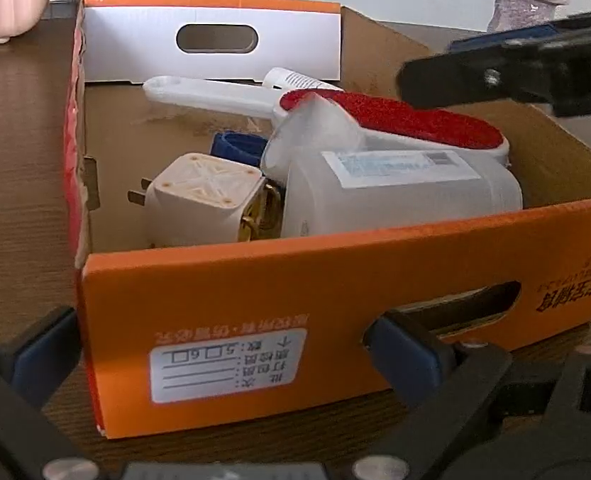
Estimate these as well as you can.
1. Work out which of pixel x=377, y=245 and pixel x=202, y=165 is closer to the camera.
pixel x=377, y=245
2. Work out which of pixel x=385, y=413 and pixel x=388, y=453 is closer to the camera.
pixel x=388, y=453
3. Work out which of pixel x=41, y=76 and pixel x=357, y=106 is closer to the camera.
pixel x=357, y=106
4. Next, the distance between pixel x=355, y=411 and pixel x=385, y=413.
roughly 1.1 cm
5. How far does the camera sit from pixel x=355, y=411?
roughly 16.9 cm
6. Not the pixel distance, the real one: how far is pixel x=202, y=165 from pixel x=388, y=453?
roughly 17.3 cm
